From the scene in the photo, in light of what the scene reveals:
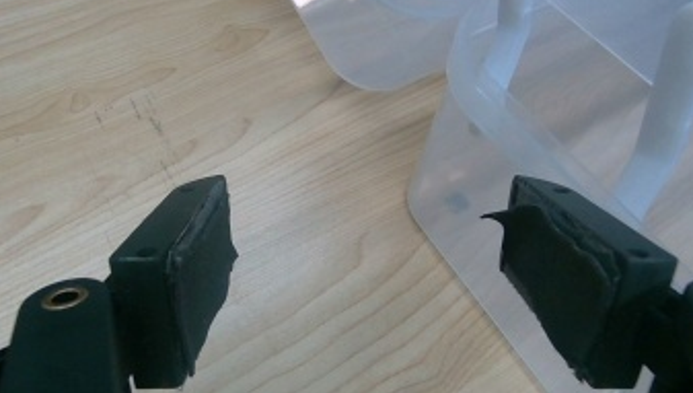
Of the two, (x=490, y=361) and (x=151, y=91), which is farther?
(x=151, y=91)

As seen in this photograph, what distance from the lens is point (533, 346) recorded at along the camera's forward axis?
205 millimetres

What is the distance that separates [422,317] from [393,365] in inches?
1.05

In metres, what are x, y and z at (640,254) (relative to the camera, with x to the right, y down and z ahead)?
(0.048, 0.009, 0.073)

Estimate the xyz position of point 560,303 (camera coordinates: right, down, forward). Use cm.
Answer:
(4.1, 2.0, 8.5)

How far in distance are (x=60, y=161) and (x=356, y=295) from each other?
0.567 feet

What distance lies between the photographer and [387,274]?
22.1 centimetres

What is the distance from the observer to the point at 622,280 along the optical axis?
71 mm

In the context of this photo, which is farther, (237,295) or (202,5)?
(202,5)

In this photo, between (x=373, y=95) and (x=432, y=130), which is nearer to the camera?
(x=432, y=130)

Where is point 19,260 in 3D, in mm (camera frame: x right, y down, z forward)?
(-155, 30, 205)

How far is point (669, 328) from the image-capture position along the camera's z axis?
69 mm

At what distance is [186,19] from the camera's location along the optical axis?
0.980 feet

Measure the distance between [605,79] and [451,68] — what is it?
206 millimetres

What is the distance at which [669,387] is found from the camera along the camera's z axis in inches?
2.65

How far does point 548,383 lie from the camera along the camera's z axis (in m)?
0.200

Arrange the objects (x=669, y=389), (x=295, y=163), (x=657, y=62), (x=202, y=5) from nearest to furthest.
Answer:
(x=669, y=389), (x=657, y=62), (x=295, y=163), (x=202, y=5)

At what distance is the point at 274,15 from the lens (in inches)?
12.16

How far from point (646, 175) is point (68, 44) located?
31.2 cm

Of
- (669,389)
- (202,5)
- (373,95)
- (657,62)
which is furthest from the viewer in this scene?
(202,5)

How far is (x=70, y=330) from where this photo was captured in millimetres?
61

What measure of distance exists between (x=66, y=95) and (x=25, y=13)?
80mm

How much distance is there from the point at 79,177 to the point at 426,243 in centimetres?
18.5
